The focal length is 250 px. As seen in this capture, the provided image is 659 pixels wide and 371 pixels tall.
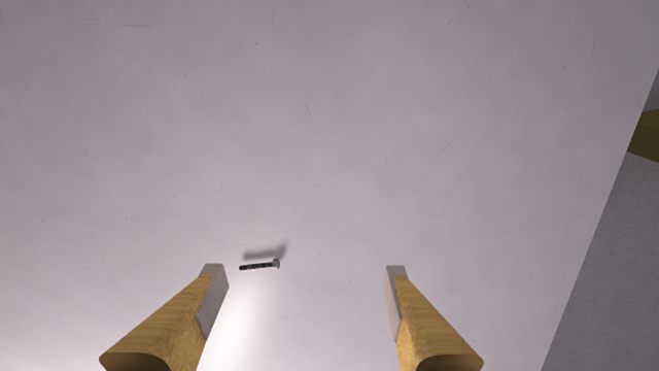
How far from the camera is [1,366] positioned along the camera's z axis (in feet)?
1.183

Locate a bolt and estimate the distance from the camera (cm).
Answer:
(258, 265), 23.6 cm

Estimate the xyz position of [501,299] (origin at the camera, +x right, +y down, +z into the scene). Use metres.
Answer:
(0.180, 0.119, 0.258)

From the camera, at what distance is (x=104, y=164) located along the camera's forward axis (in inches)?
7.64

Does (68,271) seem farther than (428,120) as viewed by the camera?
Yes

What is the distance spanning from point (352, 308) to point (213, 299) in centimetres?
19.8

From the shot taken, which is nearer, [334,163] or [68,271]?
[334,163]

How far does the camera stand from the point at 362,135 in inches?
6.96

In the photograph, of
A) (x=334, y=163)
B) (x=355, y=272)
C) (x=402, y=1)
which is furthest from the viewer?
(x=355, y=272)

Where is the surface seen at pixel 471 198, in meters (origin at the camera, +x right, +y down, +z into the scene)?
(0.114, 0.010, 0.200)

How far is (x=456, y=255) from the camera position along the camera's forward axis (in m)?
0.230

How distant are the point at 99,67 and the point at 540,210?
34.0cm

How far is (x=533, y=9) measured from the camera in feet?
0.455

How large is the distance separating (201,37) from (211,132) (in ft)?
0.195

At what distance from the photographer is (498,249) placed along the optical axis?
0.739ft

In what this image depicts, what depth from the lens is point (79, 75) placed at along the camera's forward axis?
6.41 inches

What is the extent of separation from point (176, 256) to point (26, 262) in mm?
160

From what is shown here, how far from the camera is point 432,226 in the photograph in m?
0.214
